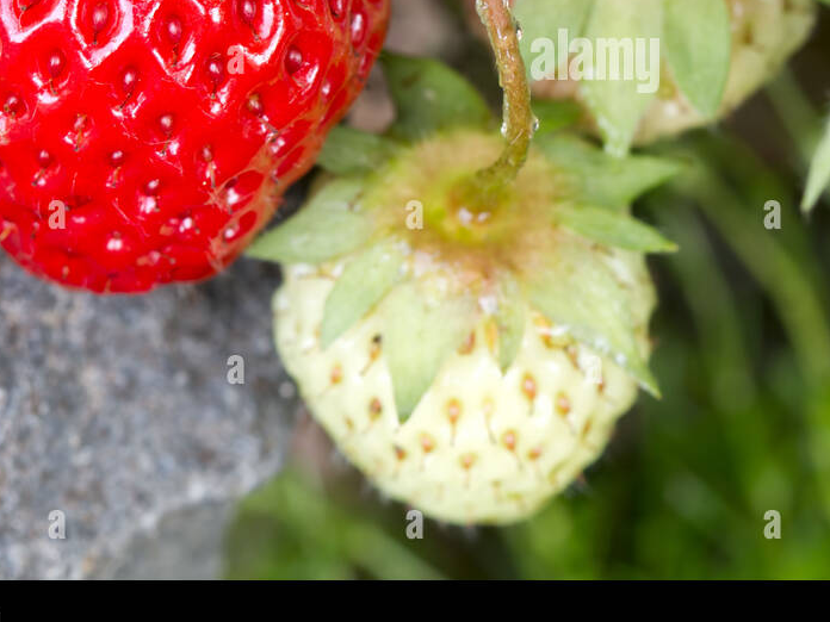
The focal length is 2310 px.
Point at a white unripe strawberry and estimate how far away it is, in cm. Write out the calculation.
Position in the image: (466, 305)
Edge pixels: (425, 63), (503, 520)
Size in the image = sqrt((503 - 425)**2 + (520 - 63)**2) = 464 px
True size ~ 2.9 cm
Depth = focal length * true size / size in the image = 2310 * 2.9 / 464 = 14.4 cm
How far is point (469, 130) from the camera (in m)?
0.15
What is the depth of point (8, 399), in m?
0.15
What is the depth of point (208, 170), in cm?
13.6
